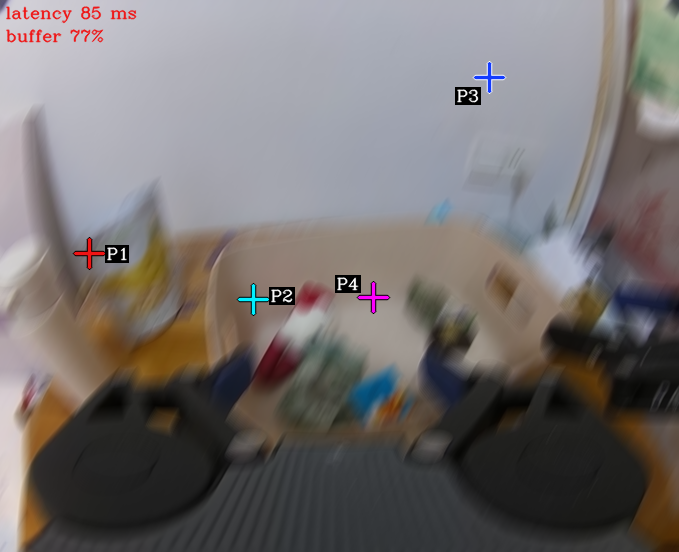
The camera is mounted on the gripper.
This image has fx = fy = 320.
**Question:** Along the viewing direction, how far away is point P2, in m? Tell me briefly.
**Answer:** Roughly 0.315 metres.

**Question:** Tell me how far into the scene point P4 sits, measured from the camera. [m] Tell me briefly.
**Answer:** About 0.376 metres.

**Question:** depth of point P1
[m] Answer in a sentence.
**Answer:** The camera is 0.240 metres from point P1.

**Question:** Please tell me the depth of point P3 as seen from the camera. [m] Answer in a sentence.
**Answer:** That's 0.438 metres.

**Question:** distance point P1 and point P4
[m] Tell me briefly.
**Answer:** About 0.320 metres.

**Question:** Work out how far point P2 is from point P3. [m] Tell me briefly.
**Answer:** Around 0.538 metres, point to point.

